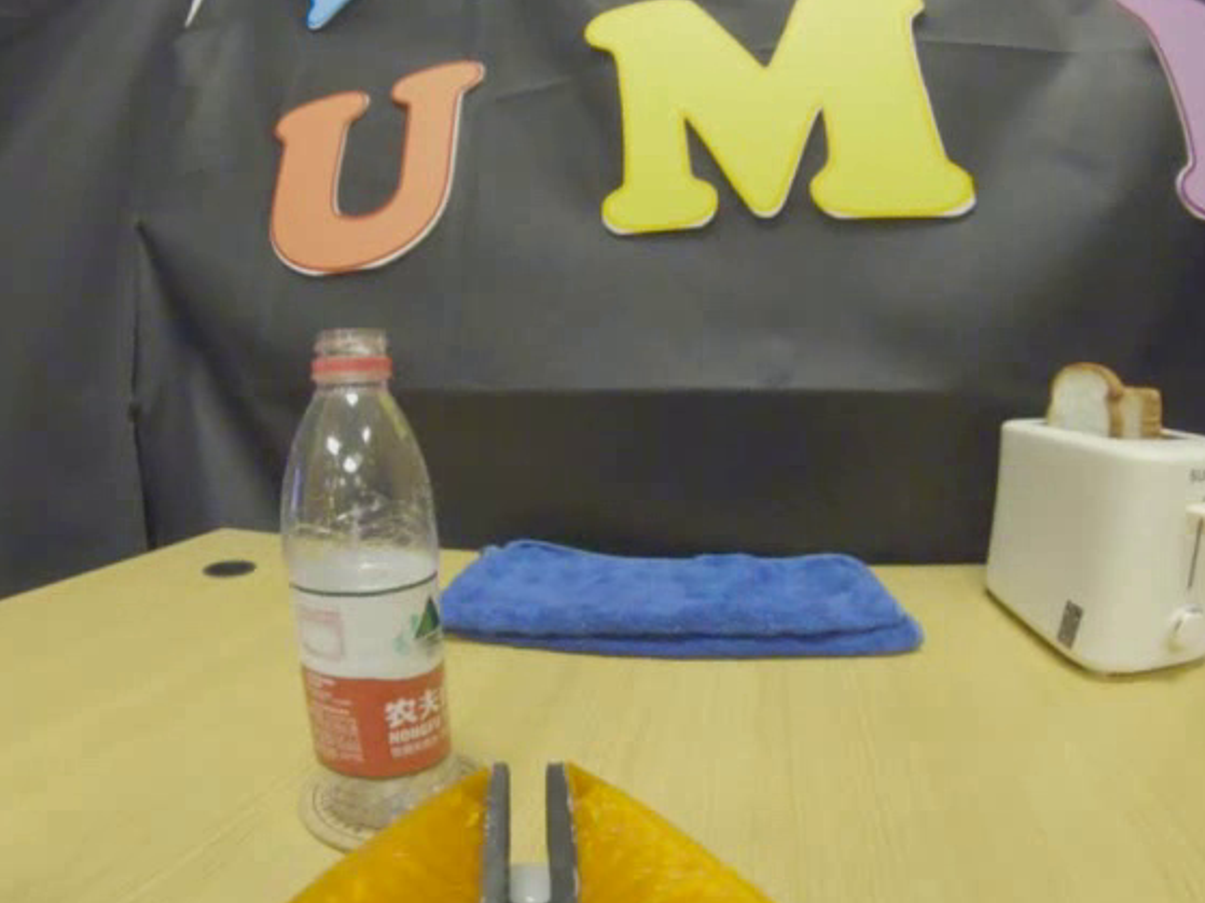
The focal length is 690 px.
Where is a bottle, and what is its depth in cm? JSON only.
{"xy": [352, 483], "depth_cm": 22.9}
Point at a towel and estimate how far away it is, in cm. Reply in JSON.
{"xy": [544, 595], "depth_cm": 52.1}
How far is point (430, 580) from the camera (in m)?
0.25
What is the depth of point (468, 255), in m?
0.70
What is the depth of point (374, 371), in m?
0.24
